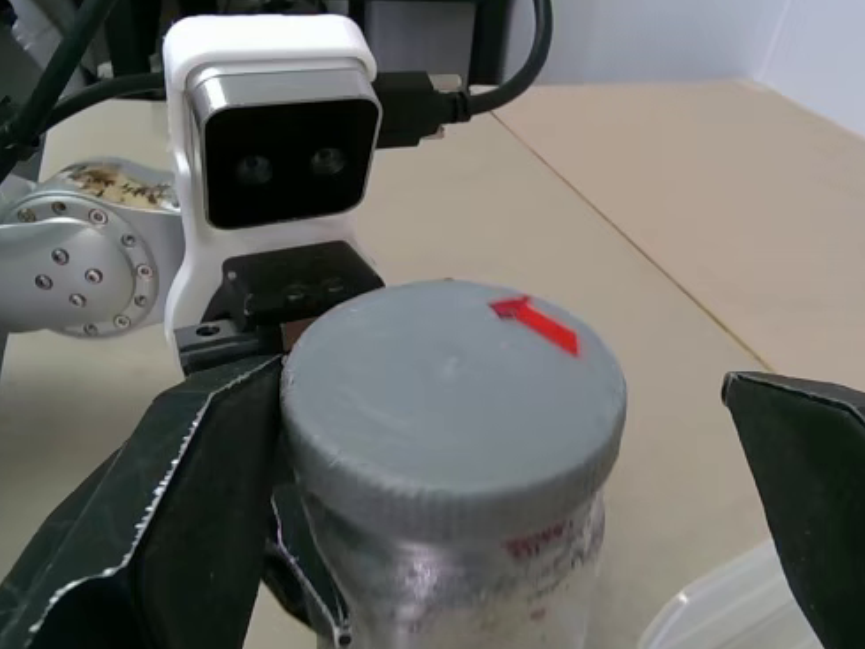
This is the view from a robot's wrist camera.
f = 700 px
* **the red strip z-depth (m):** 0.114
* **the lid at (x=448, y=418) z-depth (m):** 0.092
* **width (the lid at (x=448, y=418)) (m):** 0.046
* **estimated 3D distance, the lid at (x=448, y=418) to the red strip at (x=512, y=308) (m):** 0.028
